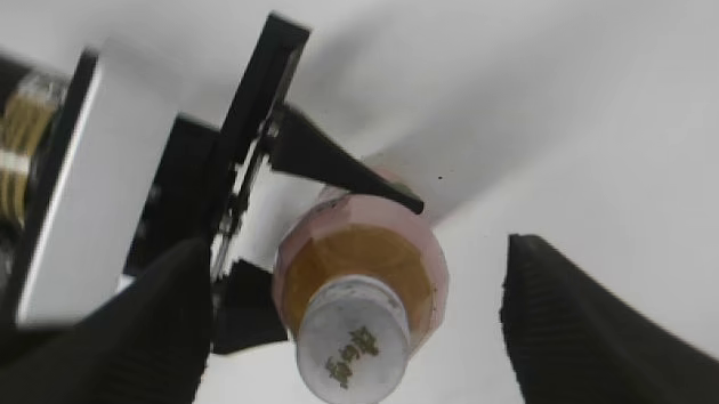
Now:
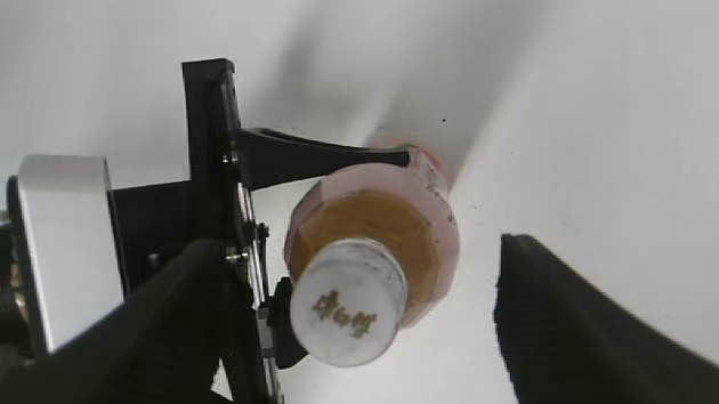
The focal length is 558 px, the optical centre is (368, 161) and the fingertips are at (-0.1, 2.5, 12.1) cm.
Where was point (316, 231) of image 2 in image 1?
[334, 251]
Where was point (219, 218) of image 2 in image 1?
[227, 181]
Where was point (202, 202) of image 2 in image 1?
[220, 160]
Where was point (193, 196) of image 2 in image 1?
[216, 150]
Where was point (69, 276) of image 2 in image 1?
[99, 177]
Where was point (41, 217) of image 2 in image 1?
[106, 105]
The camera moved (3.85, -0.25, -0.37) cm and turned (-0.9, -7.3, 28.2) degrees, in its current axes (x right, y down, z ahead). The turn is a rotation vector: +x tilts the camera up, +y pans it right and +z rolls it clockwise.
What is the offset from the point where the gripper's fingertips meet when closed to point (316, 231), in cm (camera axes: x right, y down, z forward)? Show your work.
Match in image 1: (334, 251)
Lens distortion: small
Without the rotation = (334, 251) rotated by (0.9, 7.3, -28.2) degrees = (447, 231)
Disparity in x = 447 - 316 = 131 px
Pixels from centre = 447 - 368 = 79 px
Depth = (focal length * move right - pixels from centre * move ahead) / disparity = (558 * 3.85 - 79 * (-0.37)) / 131 = (2148.3 - (-29.23)) / 131 = 2177.53 / 131 = 16.6 cm
Right of the camera = (x - centre x) * depth / focal length = (316 - 368) * 16.6 / 558 = -1.5 cm
Down from the camera = (y - centre y) * depth / focal length = (231 - 161) * 16.6 / 558 = 2.1 cm
From the fingertips = (right, down, depth) - fingertips = (-1.5, 2.1, 16.6) - (-0.1, 2.5, 12.1) = (-1.4, -0.4, 4.5) cm
If I closed now, would that point be between the fingertips? no
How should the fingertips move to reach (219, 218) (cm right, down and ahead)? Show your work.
Match in image 1: (227, 181)
Lens distortion: small
Without the rotation = (227, 181) rotated by (0.9, 7.3, -28.2) degrees = (321, 218)
Disparity in x = 321 - 219 = 102 px
Pixels from centre = 321 - 368 = -47 px
Depth = (focal length * move right - pixels from centre * move ahead) / disparity = (558 * 3.85 - (-47) * (-0.37)) / 102 = (2148.3 - 17.39) / 102 = 2130.91 / 102 = 20.9 cm
Right of the camera = (x - centre x) * depth / focal length = (219 - 368) * 20.9 / 558 = -5.6 cm
Down from the camera = (y - centre y) * depth / focal length = (218 - 161) * 20.9 / 558 = 2.1 cm
From the fingertips = (right, down, depth) - fingertips = (-5.6, 2.1, 20.9) - (-0.1, 2.5, 12.1) = (-5.5, -0.4, 8.8) cm
If I closed now, would that point be between the fingertips? no
